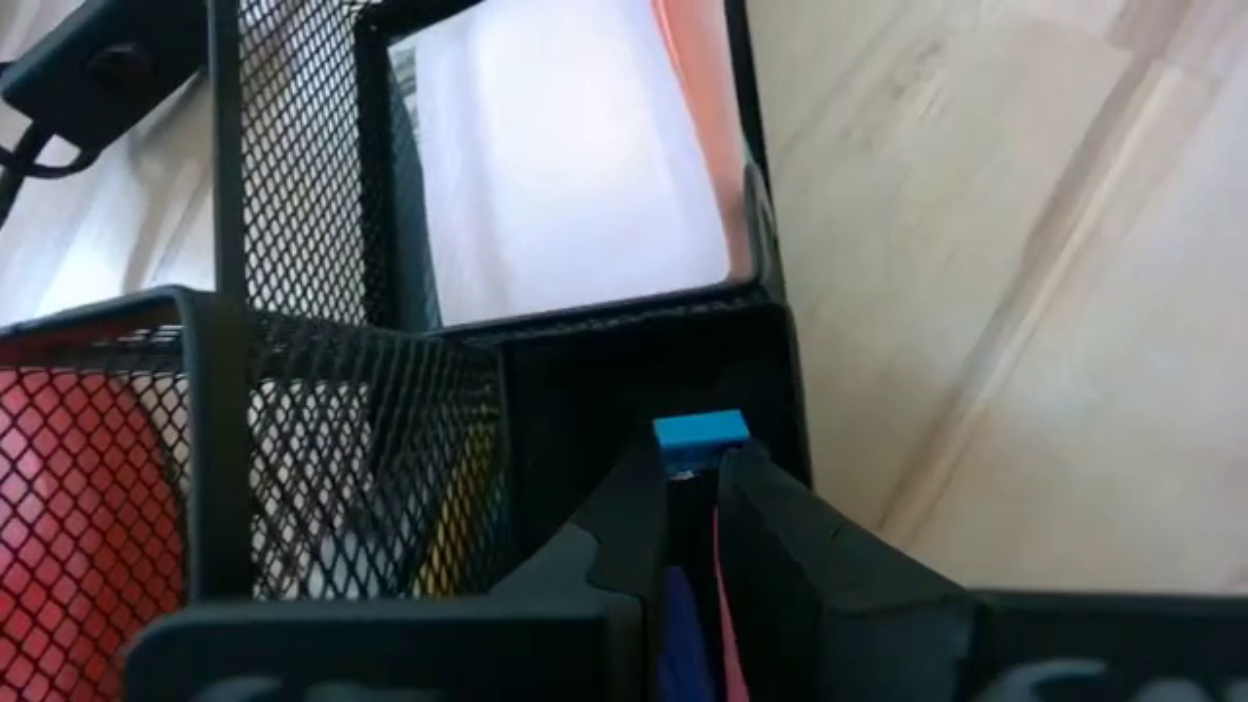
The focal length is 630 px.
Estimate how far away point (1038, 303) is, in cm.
12.8
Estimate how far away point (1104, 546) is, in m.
0.12
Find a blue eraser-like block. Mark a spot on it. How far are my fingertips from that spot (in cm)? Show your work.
Where the fingertips would meet: pixel (688, 468), depth ≈ 11.0 cm
Blue eraser-like block: pixel (695, 437), depth ≈ 10.5 cm
Forward = object depth - fingertip depth = 10.5 - 11.0 = -0.5 cm
Right of the fingertips ≈ 0.1 cm
Down from the fingertips ≈ -0.6 cm
Straight-line distance = √(forward² + right² + down²) = √((-0.5)² + 0.1² + (-0.6)²) = 0.8 cm
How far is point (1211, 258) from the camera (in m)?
0.12
